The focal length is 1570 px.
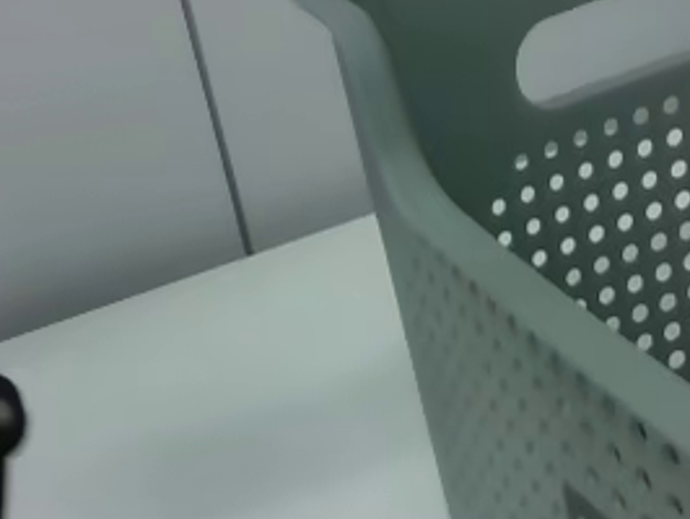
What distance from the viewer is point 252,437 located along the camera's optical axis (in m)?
0.569

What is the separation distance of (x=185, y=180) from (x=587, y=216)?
0.296m

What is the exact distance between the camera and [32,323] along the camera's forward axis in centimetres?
71.9

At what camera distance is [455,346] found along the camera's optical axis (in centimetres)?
36.3

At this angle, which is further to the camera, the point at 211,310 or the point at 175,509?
the point at 211,310

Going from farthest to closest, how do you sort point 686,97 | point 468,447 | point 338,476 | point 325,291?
1. point 325,291
2. point 338,476
3. point 686,97
4. point 468,447

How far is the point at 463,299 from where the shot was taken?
34.1cm

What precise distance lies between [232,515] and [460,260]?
237 millimetres

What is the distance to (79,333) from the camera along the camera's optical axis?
678 mm

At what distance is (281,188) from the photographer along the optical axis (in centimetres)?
73.4

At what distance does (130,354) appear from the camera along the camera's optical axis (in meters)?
0.649

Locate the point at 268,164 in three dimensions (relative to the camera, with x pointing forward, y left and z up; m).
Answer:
(0.728, 0.035, 0.044)

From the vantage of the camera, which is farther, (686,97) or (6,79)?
(6,79)

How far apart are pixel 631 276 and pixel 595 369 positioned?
0.216 m

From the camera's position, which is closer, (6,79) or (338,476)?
(338,476)

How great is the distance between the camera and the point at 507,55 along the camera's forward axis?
1.428 ft

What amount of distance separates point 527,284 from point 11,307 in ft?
1.497

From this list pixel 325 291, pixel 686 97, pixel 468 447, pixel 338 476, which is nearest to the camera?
pixel 468 447

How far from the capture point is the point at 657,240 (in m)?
0.476

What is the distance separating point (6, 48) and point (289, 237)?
159mm

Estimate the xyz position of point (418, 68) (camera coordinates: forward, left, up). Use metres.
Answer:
(0.424, -0.020, 0.051)

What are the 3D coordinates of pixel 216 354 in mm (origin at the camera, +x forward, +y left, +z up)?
(633, 52, -38)
